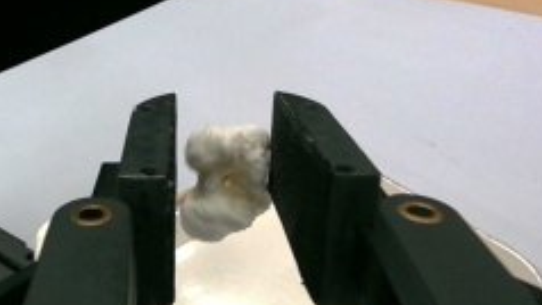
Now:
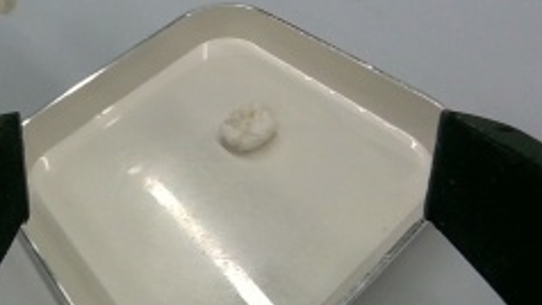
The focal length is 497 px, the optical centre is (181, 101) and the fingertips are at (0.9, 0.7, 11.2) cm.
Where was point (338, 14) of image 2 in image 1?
[413, 158]
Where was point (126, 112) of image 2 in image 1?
[200, 249]
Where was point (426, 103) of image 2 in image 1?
[519, 261]
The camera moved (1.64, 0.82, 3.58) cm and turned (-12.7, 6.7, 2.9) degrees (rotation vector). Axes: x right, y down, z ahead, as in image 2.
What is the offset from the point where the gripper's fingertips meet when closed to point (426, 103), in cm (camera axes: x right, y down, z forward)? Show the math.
Same point in image 1: (519, 261)
Lens distortion: too large to triangulate
Estimated depth ≈ 18.9 cm
Right of the camera = (x - centre x) * depth / focal length = (426 - 181) * 18.9 / 497 = 9.3 cm
Down from the camera = (y - centre y) * depth / focal length = (103 - 101) * 18.9 / 497 = 0.1 cm
From the fingertips = (right, down, depth) - fingertips = (9.3, 0.1, 18.9) - (0.9, 0.7, 11.2) = (8.4, -0.6, 7.7) cm
Between the fingers? no
